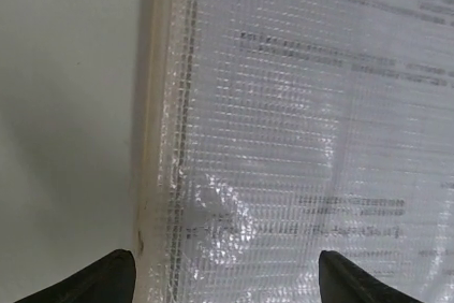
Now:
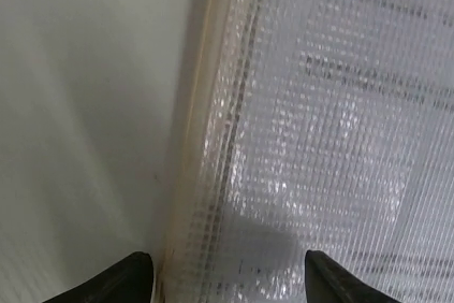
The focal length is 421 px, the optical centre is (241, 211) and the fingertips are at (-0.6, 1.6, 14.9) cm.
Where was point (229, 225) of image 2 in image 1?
[191, 177]
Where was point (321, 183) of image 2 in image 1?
[264, 137]
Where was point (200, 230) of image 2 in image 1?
[167, 182]
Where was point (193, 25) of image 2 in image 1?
[144, 11]
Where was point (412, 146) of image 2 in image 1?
[337, 102]
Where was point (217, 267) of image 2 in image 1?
[185, 214]
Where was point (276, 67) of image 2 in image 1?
[216, 42]
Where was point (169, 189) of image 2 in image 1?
[137, 148]
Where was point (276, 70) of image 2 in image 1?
[216, 44]
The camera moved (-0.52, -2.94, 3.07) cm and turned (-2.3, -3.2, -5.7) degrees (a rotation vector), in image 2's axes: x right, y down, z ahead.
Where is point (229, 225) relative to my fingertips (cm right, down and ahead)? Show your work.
Match in image 1: (191, 177)
Lens distortion: small
Corrected for the turn = (191, 177) rotated by (2.3, 3.2, 5.7) degrees = (219, 157)
Disparity in y = 157 - 225 = -68 px
Pixels from centre = 157 - 211 = -54 px
Depth = (focal length * move down - pixels from centre * move ahead) / disparity = (421 * (-2.94) - (-54) * 3.07) / (-68) = (-1237.74 - (-165.78)) / (-68) = -1071.96 / (-68) = 15.8 cm
Right of the camera = (x - centre x) * depth / focal length = (229 - 241) * 15.8 / 421 = -0.5 cm
Down from the camera = (y - centre y) * depth / focal length = (225 - 211) * 15.8 / 421 = 0.5 cm
Offset = (right, down, depth) - fingertips = (-0.5, 0.5, 15.8) - (-0.6, 1.6, 14.9) = (0.1, -1.1, 0.9) cm
Between the fingers? maybe
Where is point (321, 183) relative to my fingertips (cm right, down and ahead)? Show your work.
Match in image 1: (264, 137)
Lens distortion: small
Corrected for the turn = (264, 137) rotated by (2.3, 3.2, 5.7) degrees = (296, 123)
Disparity in y = 123 - 183 = -60 px
Pixels from centre = 123 - 211 = -88 px
Depth = (focal length * move down - pixels from centre * move ahead) / disparity = (421 * (-2.94) - (-88) * 3.07) / (-60) = (-1237.74 - (-270.16)) / (-60) = -967.58 / (-60) = 16.1 cm
Right of the camera = (x - centre x) * depth / focal length = (321 - 241) * 16.1 / 421 = 3.1 cm
Down from the camera = (y - centre y) * depth / focal length = (183 - 211) * 16.1 / 421 = -1.1 cm
Offset = (right, down, depth) - fingertips = (3.1, -1.1, 16.1) - (-0.6, 1.6, 14.9) = (3.7, -2.7, 1.2) cm
Between the fingers? no
